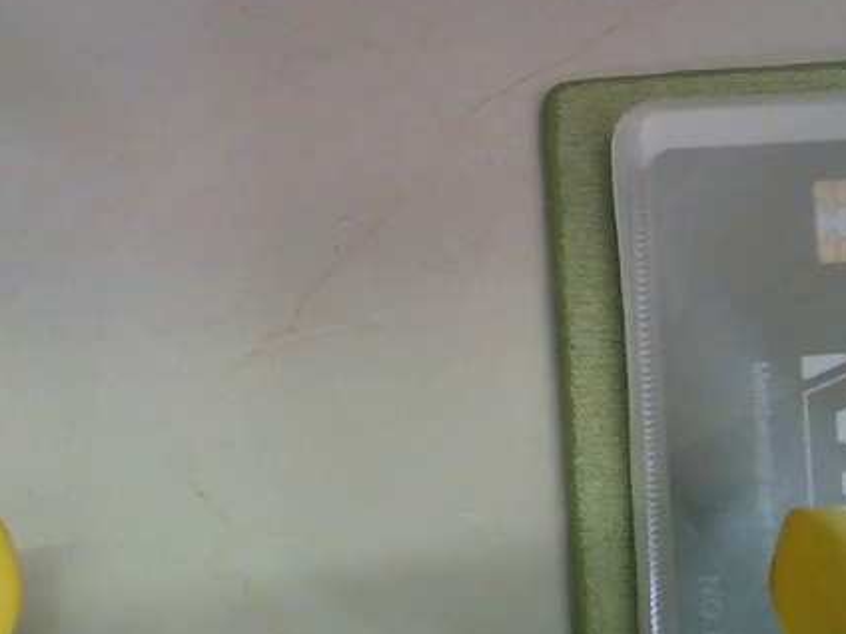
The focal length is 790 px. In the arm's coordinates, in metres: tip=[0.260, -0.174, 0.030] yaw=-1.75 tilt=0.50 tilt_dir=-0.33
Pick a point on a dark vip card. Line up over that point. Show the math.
Dark vip card: pixel (833, 306)
Where the gripper would land: (383, 515)
Error right in the image: about 0.062 m
Error up in the image: about 0.028 m
Image right, in the arm's axes = (cos(yaw), sin(yaw)) = (cos(-1.75), sin(-1.75)) = (-0.178, -0.984)
Image up, in the arm's axes = (-sin(yaw), cos(yaw)) = (0.984, -0.178)
Move = error right * image right + error up * image up = 0.062 * (-0.178, -0.984) + 0.028 * (0.984, -0.178) = (0.017, -0.066) m
Target = tip + move = (0.260, -0.174) + (0.017, -0.066) = (0.277, -0.240) m
Length of the move = sqrt(0.017^2 + (-0.066)^2) = 0.068 m
Lined up before the move (within 0.02 m)? 0.068 >= 0.02, so no
